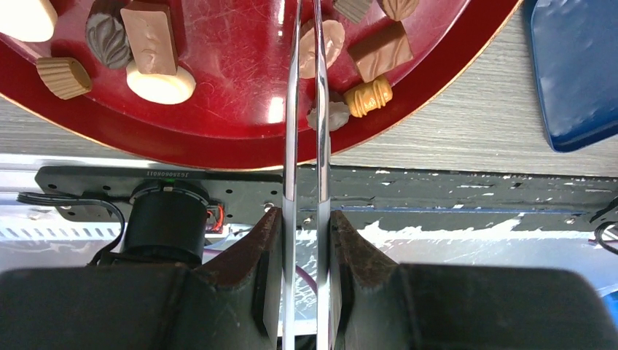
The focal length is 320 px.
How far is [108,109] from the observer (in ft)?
0.691

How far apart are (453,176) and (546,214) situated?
0.578 ft

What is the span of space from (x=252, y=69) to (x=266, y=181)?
111 millimetres

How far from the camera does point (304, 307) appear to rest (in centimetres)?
57.3

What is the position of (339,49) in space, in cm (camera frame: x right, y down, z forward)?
(1.7, -7.2, 17.8)

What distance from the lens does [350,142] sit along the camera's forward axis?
22.8 cm

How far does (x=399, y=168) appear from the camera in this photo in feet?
0.978

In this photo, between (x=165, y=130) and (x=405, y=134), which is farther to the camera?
(x=405, y=134)

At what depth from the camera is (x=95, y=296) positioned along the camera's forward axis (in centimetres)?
3.2

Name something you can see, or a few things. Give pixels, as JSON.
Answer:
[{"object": "tan oval chocolate", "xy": [329, 45]}]

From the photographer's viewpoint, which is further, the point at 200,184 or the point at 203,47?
the point at 200,184

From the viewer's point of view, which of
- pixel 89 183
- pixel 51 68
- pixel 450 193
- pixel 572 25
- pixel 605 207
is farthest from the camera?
pixel 605 207

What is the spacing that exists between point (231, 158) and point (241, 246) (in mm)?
151

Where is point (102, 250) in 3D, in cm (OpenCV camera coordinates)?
(-15.1, 5.4, 22.8)

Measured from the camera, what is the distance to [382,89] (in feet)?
0.678

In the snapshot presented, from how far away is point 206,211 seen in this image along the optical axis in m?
0.282

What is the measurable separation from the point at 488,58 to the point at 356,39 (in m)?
0.098

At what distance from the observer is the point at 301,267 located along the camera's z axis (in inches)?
17.23
